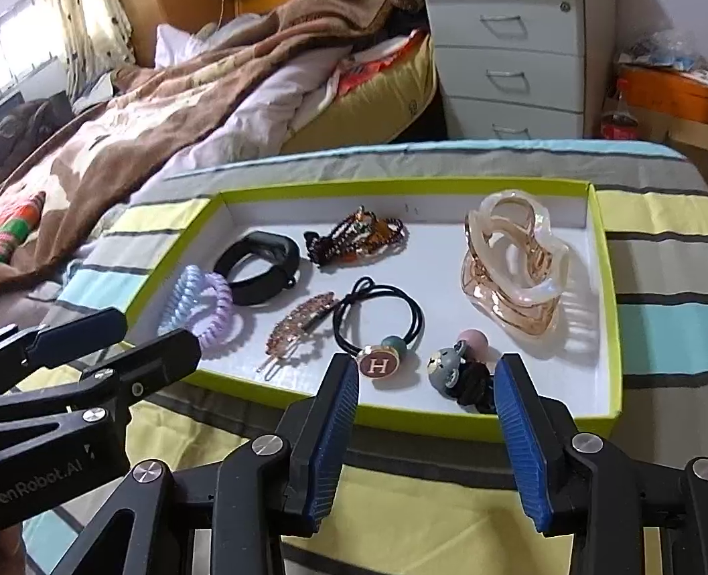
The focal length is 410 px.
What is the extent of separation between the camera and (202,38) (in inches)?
62.20

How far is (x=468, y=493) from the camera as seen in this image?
0.147 m

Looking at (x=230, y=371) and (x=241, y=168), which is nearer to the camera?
(x=230, y=371)

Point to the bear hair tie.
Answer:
(460, 369)

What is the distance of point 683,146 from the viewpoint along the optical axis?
2.408 feet

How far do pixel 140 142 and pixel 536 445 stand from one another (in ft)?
3.096

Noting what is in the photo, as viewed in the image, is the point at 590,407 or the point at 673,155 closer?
the point at 590,407

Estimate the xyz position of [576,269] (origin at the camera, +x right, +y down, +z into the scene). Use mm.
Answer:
(123, -9, 205)

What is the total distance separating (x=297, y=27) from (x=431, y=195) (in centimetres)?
90.1

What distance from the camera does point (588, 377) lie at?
0.531ft

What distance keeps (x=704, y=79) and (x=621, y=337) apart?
104.8 cm

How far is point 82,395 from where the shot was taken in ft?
0.339

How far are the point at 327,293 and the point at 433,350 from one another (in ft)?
0.231

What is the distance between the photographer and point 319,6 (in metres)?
0.935

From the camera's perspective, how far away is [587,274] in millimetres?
199

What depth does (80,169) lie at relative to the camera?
0.839 metres

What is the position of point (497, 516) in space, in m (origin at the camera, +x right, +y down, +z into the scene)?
(0.052, 0.091, 0.137)

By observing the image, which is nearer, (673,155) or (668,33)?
(673,155)
